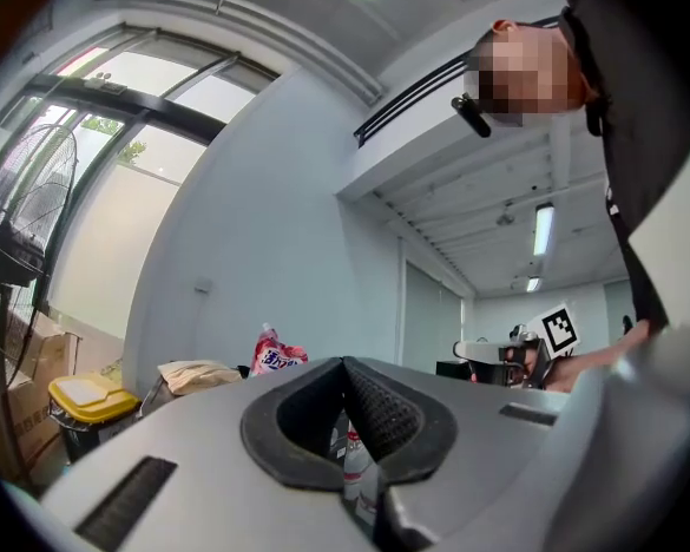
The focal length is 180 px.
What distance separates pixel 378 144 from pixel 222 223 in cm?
139.1

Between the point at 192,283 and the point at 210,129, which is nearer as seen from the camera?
the point at 192,283

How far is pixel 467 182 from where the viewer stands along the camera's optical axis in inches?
58.24

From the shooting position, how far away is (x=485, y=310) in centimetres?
437.8

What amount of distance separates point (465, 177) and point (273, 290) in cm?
202.2

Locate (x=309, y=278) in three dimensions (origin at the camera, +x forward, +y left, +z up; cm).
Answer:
(134.4, 27.2, -2.3)

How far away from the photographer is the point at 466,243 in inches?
100.03

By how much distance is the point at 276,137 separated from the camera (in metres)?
1.288

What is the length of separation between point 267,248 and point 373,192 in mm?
1359

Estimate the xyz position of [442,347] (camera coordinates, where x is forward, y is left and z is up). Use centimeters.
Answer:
(321.9, -199.1, -145.4)

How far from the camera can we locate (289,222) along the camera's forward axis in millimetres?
1292

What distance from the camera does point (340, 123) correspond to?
1920mm

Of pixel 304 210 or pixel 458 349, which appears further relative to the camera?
pixel 304 210

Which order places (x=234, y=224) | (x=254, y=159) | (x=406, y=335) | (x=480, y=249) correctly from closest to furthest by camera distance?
1. (x=234, y=224)
2. (x=254, y=159)
3. (x=406, y=335)
4. (x=480, y=249)

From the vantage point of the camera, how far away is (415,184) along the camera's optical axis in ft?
5.481

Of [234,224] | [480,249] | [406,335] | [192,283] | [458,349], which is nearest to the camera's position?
[458,349]

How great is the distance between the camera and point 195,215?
33.72 inches

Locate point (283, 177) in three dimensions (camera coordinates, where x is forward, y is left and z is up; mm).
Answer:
(1299, 501, 811)

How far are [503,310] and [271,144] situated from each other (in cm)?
617.6

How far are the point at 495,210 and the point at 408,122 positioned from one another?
155.9 centimetres

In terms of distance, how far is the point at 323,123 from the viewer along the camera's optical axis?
1716 millimetres

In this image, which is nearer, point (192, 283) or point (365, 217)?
point (192, 283)

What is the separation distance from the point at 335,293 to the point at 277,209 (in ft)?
2.677
